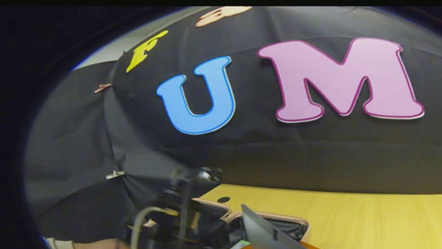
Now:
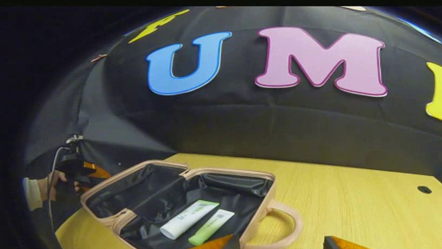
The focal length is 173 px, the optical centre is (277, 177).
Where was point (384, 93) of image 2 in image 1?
[421, 113]
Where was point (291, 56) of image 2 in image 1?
[306, 81]
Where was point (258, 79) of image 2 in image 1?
[280, 114]
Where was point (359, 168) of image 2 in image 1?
[401, 194]
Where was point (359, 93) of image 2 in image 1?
[394, 117]
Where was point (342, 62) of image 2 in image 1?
[365, 79]
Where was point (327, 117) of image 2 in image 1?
[361, 147]
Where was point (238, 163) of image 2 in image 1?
[278, 196]
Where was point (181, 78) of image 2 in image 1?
[202, 116]
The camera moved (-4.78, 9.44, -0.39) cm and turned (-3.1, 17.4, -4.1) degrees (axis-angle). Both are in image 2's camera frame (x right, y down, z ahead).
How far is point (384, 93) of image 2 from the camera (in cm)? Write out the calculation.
Match in image 1: (421, 113)
Lens distortion: too large to triangulate
Estimated depth ~ 37.6 cm
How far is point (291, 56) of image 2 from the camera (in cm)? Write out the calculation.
Match in image 1: (306, 81)
Lens distortion: too large to triangulate
Estimated depth ~ 35.2 cm
